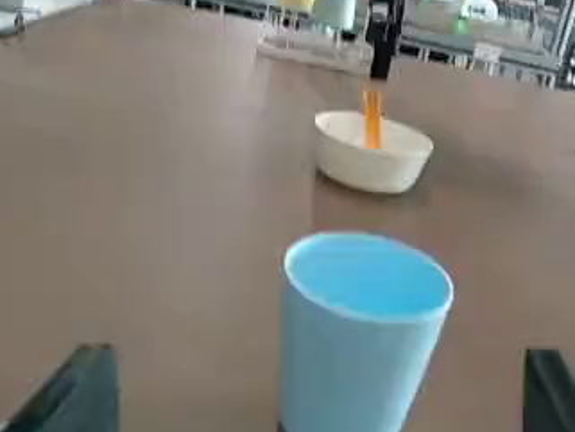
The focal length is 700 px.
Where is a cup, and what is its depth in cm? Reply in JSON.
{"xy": [362, 345], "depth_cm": 28.5}
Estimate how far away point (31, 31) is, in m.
0.968
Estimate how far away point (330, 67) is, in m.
1.193
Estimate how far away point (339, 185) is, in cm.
65.6
